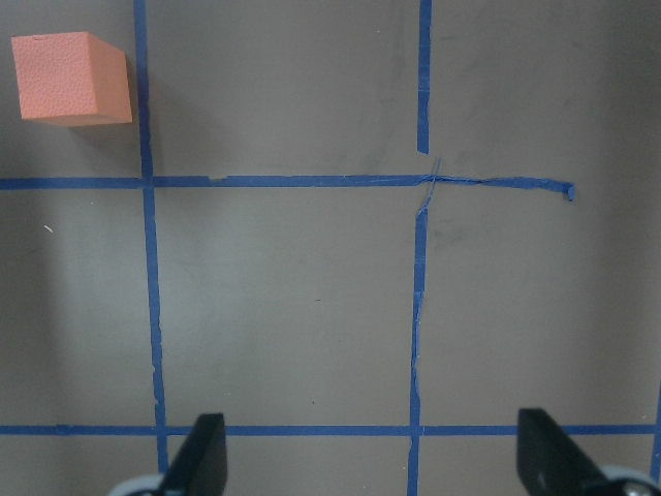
**Question:** Work out how far the gripper fingertips are from the orange block at (x=72, y=74). Give it in cm. Answer in JSON.
**Answer:** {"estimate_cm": 33.8}

